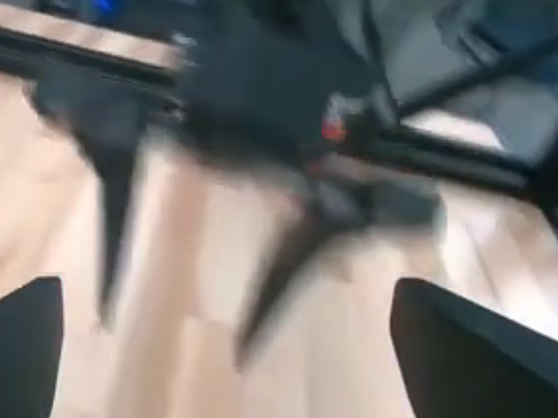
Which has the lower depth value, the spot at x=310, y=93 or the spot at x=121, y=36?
the spot at x=310, y=93
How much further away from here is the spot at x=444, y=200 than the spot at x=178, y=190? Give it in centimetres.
13.0 cm
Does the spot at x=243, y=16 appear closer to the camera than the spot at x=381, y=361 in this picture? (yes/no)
yes
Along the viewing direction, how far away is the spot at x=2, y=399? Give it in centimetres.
7.1 cm
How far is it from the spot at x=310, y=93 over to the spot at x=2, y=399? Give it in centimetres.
18.5 cm
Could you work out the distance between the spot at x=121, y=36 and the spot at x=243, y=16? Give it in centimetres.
61.6 cm
